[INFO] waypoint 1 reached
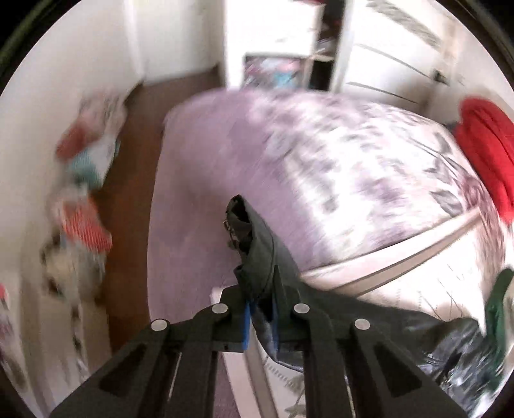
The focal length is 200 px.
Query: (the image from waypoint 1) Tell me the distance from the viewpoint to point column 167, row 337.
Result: 62 millimetres
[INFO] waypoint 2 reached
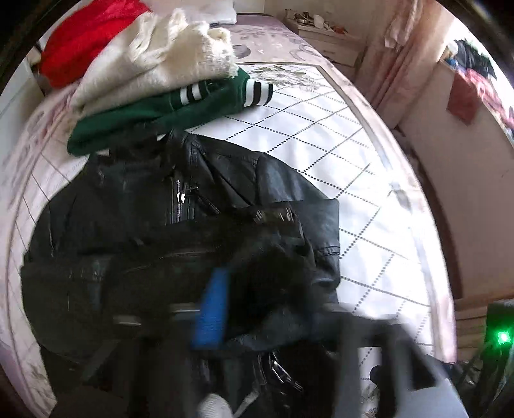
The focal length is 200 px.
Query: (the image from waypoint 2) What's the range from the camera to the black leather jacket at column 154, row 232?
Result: 195 millimetres
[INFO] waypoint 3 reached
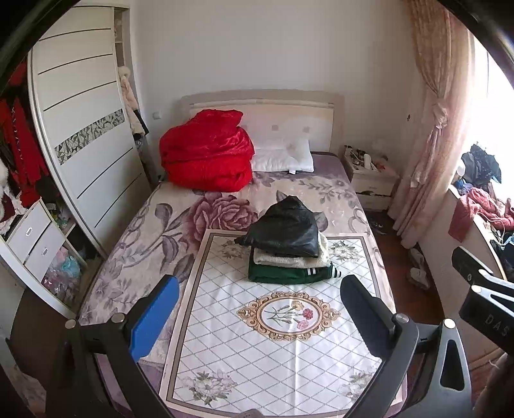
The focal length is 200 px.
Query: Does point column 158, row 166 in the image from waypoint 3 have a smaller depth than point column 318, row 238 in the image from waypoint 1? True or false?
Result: false
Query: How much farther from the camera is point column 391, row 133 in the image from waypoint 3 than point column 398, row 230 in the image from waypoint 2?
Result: 1220 millimetres
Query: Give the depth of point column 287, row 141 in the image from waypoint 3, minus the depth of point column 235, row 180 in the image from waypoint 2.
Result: 1264 millimetres
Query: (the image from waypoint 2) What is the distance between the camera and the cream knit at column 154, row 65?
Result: 197 millimetres
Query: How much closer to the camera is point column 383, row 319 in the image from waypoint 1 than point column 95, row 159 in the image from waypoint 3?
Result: 848 millimetres
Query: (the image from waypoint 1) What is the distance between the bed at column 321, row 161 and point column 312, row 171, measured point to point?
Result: 41 millimetres
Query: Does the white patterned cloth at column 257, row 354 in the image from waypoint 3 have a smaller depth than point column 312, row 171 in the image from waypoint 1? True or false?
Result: false
